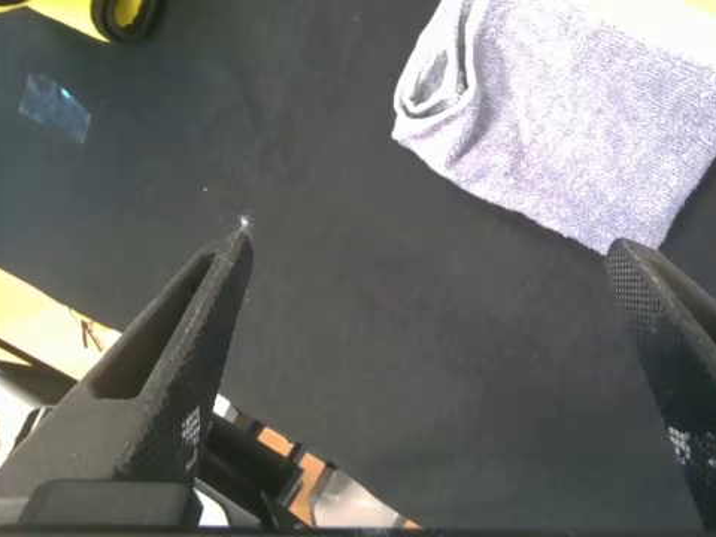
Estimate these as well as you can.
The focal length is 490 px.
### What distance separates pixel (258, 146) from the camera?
13.3 inches

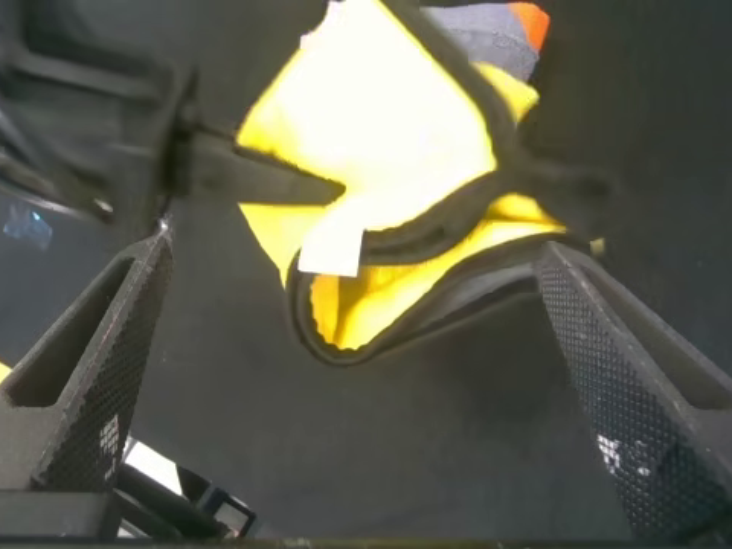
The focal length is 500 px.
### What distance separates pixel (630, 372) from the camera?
3.6 inches

